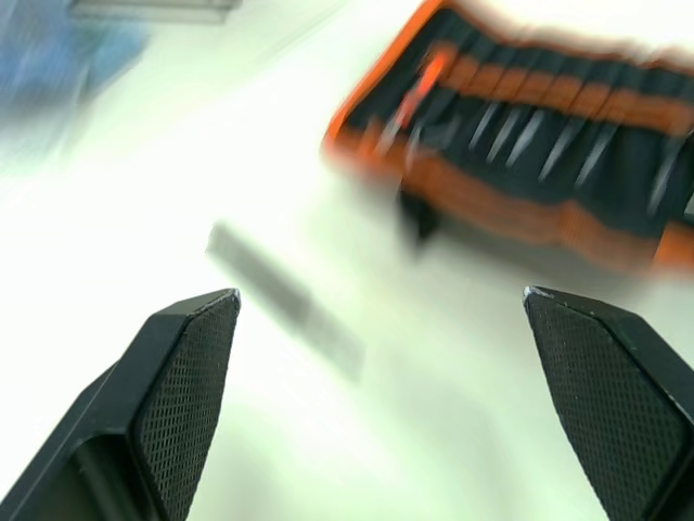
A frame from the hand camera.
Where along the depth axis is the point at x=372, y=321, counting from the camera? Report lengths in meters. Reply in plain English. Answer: The range from the camera to the point at x=372, y=321 is 0.171 m.
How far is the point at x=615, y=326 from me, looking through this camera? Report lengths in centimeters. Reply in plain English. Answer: Relative to the camera, the point at x=615, y=326 sits at a depth of 7.2 cm.
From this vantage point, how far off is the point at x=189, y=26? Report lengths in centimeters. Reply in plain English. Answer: The point at x=189, y=26 sits 32.9 cm from the camera.
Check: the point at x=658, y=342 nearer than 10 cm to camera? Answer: yes
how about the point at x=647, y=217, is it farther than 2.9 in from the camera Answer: yes
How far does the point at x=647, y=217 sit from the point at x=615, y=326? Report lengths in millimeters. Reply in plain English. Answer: A string stretched from the point at x=615, y=326 to the point at x=647, y=217 would measure 137 mm.
